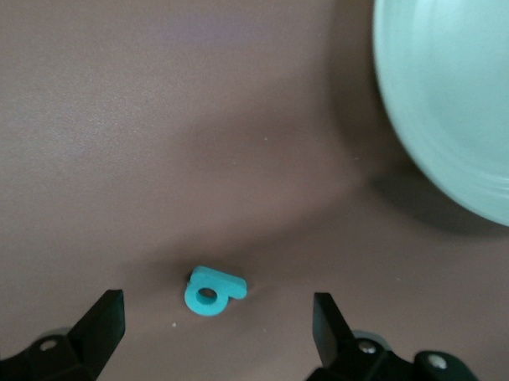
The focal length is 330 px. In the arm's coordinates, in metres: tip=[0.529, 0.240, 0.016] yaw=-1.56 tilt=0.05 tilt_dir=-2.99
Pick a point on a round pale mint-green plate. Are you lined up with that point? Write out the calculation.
Round pale mint-green plate: pixel (440, 29)
Spot straight below the gripper: (222, 287)
Error right in the picture ≈ 0.107 m
Error up in the picture ≈ 0.131 m
Picture right, in the arm's axes = (cos(yaw), sin(yaw)) = (cos(-1.56), sin(-1.56)) = (0.011, -1.000)
Picture up, in the arm's axes = (-sin(yaw), cos(yaw)) = (1.000, 0.011)
Move = error right × picture right + error up × picture up = 0.107 × (0.011, -1.000) + 0.131 × (1.000, 0.011) = (0.132, -0.106) m
Target = tip + move = (0.529, 0.240) + (0.132, -0.106) = (0.661, 0.134) m
Length of the move = √(0.132² + (-0.106)²) = 0.169 m
Lined up (within 0.02 m)? 0.169 ≥ 0.02, so no
